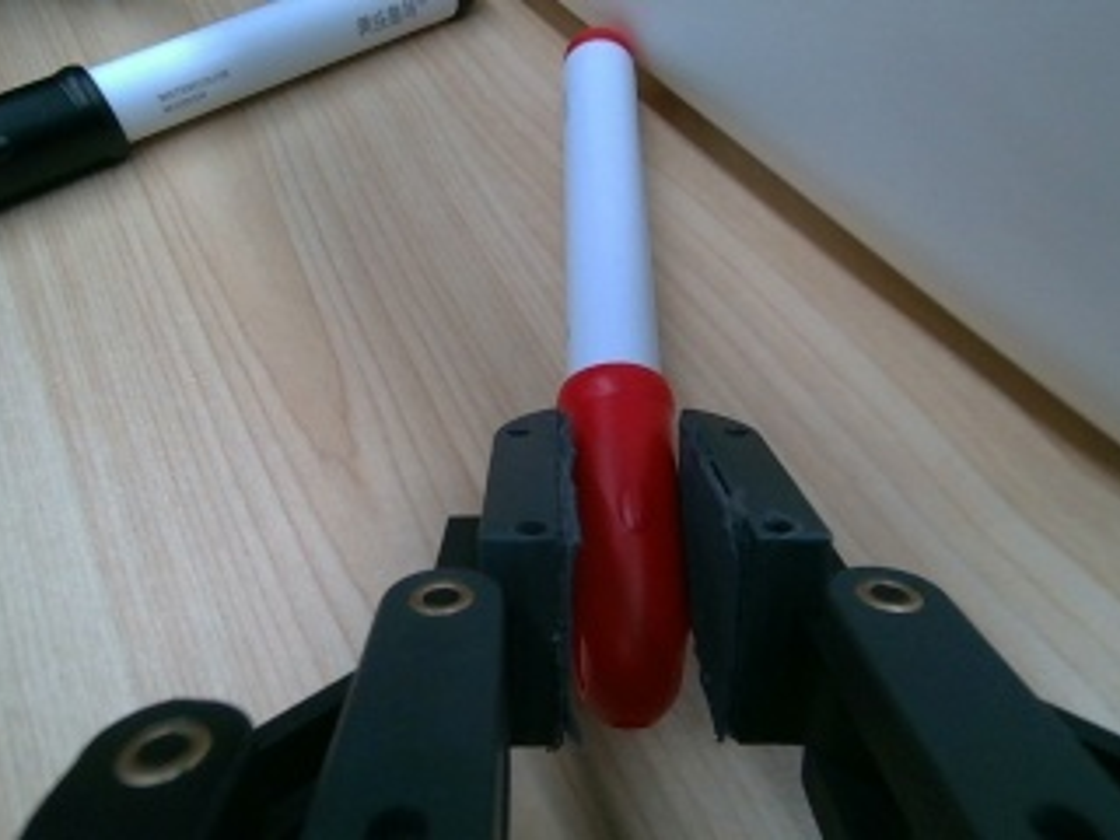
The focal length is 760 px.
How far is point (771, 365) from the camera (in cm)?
13.6
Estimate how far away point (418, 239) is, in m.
0.148
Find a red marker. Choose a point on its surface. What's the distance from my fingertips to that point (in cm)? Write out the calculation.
Where the fingertips would meet: pixel (619, 465), depth: about 11.2 cm
Red marker: pixel (614, 393), depth: about 9.7 cm
Ahead = object depth - fingertip depth = 9.7 - 11.2 = -1.5 cm
Right of the fingertips: about -0.2 cm
Down from the fingertips: about -1.0 cm
Total distance = sqrt(ahead^2 + right^2 + down^2) = sqrt((-1.5)^2 + (-0.2)^2 + (-1.0)^2) = 1.8 cm
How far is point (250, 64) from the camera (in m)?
0.158
